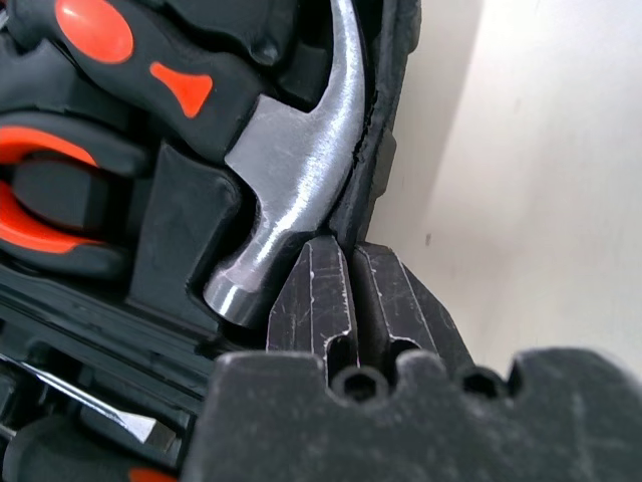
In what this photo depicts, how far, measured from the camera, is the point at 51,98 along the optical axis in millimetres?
123

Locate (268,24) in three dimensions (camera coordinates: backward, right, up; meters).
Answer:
(-0.111, -0.014, 0.061)

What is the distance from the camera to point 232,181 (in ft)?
0.375

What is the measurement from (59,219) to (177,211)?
0.048 meters

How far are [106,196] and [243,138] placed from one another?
0.057 m

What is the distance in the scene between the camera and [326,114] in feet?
0.328

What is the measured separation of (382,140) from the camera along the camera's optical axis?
101 mm

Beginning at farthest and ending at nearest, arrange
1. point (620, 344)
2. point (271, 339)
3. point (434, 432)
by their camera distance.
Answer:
1. point (620, 344)
2. point (271, 339)
3. point (434, 432)

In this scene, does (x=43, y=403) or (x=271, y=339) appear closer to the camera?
(x=271, y=339)

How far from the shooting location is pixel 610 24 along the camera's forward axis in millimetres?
120

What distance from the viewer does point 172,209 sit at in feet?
0.398

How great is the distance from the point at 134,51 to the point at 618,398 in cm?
13.3

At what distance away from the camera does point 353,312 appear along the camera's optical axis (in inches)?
2.65

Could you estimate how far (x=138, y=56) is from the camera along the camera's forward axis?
11.3cm

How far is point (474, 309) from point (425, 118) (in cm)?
6.5

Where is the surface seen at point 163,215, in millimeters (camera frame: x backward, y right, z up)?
(-122, -48, 7)

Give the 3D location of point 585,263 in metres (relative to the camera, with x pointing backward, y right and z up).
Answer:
(-0.114, 0.078, -0.007)

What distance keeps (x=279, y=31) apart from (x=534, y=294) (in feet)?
0.350

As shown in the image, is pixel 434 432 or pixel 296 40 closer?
pixel 434 432

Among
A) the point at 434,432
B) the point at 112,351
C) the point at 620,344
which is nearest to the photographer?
the point at 434,432

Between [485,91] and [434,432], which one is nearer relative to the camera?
[434,432]

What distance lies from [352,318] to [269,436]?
27 mm

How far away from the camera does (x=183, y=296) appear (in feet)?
0.399
